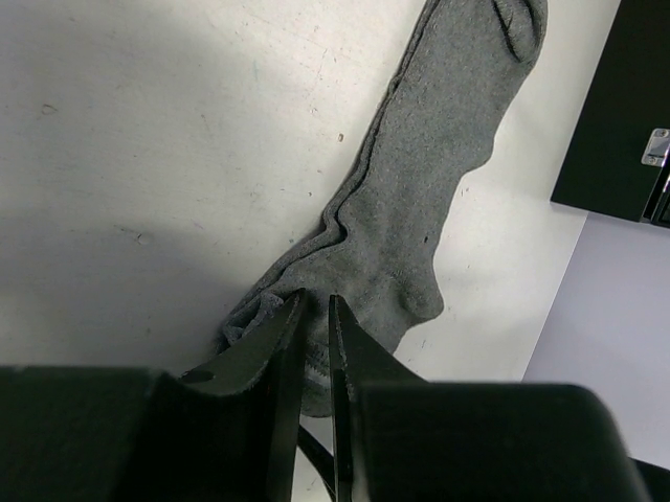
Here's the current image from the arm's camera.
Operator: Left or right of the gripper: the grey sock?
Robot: right
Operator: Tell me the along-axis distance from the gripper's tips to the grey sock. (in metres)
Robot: 0.092 m
